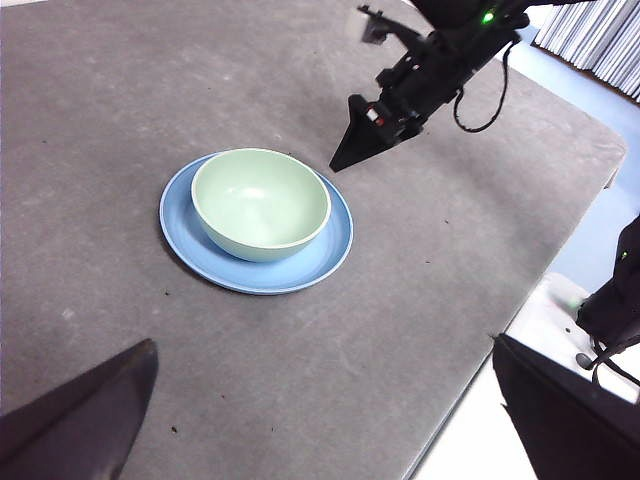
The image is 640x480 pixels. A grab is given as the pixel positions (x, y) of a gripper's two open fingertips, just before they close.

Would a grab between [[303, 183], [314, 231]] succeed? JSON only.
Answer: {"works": false, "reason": "finger_hits_object"}

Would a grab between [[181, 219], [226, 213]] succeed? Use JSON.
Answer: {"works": true}

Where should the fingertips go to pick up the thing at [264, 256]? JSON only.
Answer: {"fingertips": [[276, 242], [296, 277]]}

